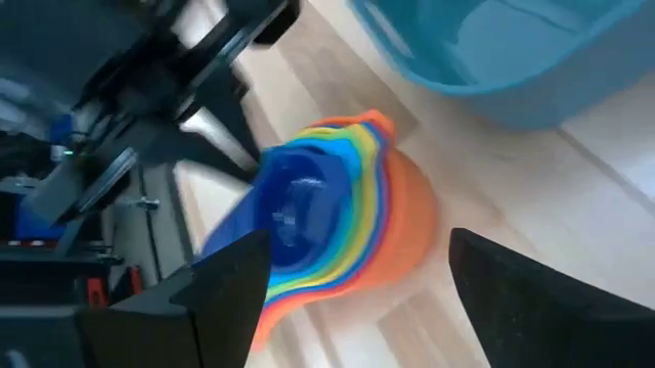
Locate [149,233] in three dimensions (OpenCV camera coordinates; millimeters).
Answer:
(-1081, 285, 1970)

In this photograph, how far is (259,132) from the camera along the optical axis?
28.1 centimetres

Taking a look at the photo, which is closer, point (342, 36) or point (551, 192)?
point (551, 192)

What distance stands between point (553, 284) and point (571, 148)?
9.9 cm

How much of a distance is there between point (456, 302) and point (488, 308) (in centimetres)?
8.0

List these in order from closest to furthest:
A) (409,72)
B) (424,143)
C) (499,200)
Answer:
(409,72)
(499,200)
(424,143)

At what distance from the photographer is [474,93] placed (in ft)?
0.297

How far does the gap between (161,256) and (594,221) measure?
201.8cm

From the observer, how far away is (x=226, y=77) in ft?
0.572

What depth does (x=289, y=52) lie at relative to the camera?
0.900 feet

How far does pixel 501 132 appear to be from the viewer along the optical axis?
15.9 cm

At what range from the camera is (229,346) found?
0.246ft

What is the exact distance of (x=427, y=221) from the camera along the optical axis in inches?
6.36

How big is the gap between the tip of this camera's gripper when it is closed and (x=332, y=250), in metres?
0.028

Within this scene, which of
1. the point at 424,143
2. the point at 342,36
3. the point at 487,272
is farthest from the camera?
the point at 342,36

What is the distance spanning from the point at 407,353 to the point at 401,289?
0.102ft

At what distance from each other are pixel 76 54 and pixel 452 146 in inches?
6.88

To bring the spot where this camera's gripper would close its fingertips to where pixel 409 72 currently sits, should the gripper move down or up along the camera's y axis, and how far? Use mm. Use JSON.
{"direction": "up", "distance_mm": 56}

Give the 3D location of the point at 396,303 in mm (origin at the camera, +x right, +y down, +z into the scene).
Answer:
(35, 63, 177)

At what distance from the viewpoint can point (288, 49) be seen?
276 millimetres

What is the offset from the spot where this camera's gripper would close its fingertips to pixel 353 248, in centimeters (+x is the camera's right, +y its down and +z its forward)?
(-0.2, 0.7, 2.4)

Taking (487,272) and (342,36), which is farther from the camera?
(342,36)

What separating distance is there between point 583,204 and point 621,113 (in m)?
0.039

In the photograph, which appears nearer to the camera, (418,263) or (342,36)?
(418,263)

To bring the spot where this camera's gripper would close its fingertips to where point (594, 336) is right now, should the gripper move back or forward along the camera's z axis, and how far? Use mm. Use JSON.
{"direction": "back", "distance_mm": 54}

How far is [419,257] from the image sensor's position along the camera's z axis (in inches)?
6.58

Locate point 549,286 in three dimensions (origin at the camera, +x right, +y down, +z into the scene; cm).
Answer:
(4.4, 2.0, 6.6)
